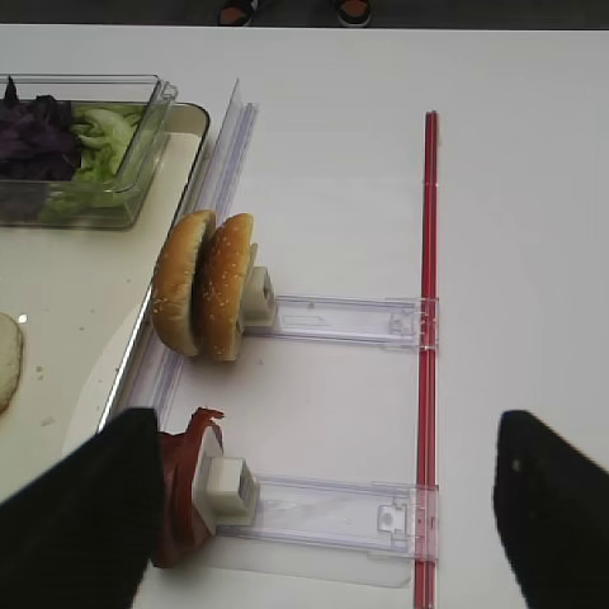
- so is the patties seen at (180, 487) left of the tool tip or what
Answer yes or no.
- Yes.
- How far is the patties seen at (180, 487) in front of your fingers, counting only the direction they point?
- 0.138 meters.
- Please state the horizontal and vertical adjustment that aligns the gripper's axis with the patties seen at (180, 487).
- 0.069 meters left and 0.121 meters down.
